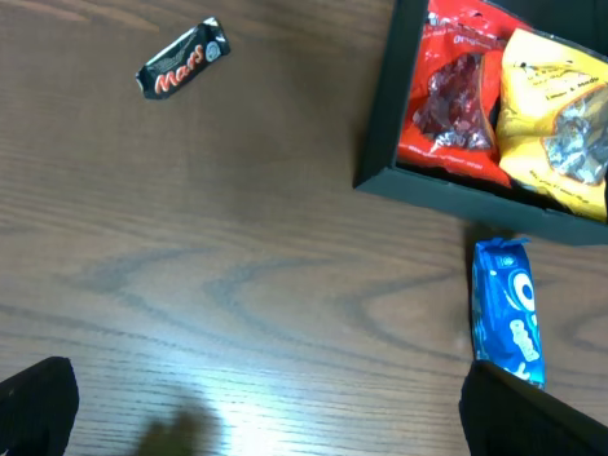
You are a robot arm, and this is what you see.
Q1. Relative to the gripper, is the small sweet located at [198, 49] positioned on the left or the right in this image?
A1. Left.

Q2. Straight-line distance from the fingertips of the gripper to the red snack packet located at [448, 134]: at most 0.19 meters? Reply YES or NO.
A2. NO.

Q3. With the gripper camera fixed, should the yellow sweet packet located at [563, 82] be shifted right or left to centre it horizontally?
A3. Left.

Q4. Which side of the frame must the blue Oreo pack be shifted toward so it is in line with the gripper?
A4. Left.

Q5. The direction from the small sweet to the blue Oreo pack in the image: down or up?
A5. Down.

